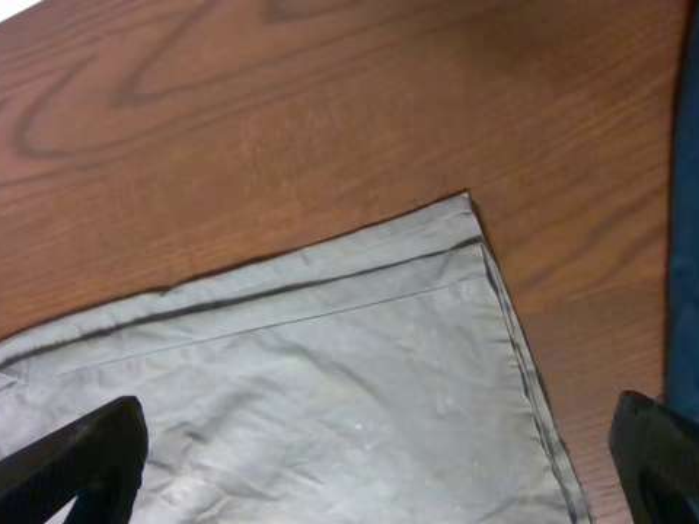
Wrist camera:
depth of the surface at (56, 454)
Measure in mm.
It's roughly 74 millimeters from the lens.
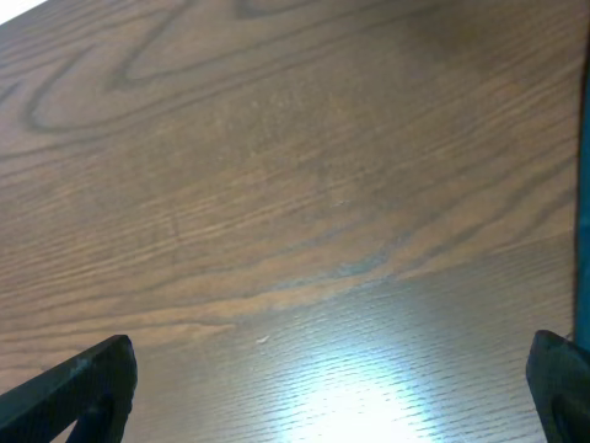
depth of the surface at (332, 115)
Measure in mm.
It's roughly 317 millimeters from the lens.
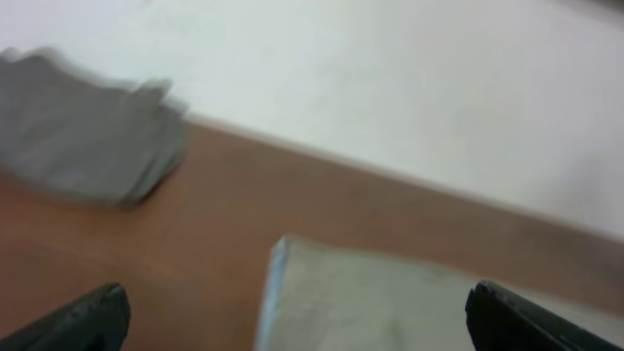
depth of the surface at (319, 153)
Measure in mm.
It's roughly 633 millimeters from the lens.
